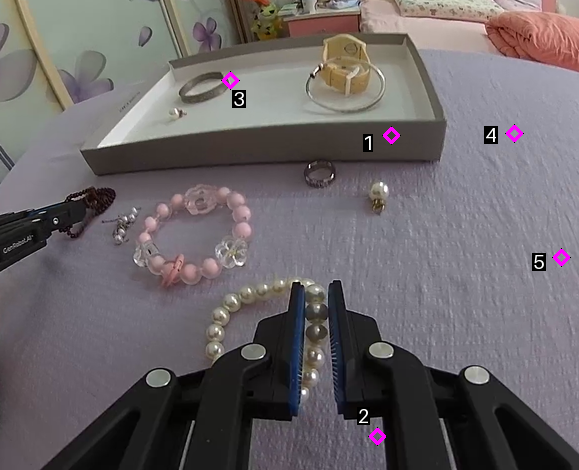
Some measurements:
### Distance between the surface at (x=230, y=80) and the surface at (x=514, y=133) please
12.5 inches.

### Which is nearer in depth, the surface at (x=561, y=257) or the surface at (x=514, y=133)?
The surface at (x=561, y=257).

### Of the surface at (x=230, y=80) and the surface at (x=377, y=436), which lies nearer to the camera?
The surface at (x=377, y=436).

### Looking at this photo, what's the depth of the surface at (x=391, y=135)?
7.3 inches.

